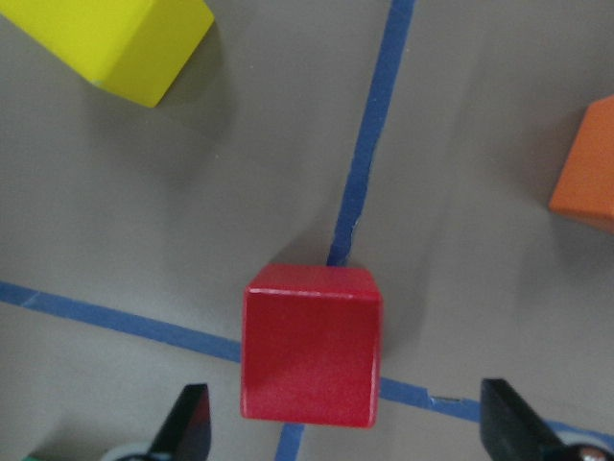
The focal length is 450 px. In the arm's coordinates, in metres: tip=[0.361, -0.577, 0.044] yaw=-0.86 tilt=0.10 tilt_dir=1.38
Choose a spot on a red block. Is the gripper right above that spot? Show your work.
Red block: at (312, 317)
Spot straight below the gripper: (341, 391)
Gap right in the picture ≈ -0.009 m
Gap up in the picture ≈ 0.028 m
Picture right, in the arm's axes = (cos(yaw), sin(yaw)) = (cos(-0.86), sin(-0.86)) = (0.652, -0.758)
Picture up, in the arm's axes = (-sin(yaw), cos(yaw)) = (0.758, 0.652)
Move = gap right × picture right + gap up × picture up = -0.009 × (0.652, -0.758) + 0.028 × (0.758, 0.652) = (0.015, 0.025) m
Target = tip + move = (0.361, -0.577) + (0.015, 0.025) = (0.376, -0.552) m
Distance to move = √(0.015² + 0.025²) = 0.029 m
Lined up (within 0.02 m)? 0.029 ≥ 0.02, so no
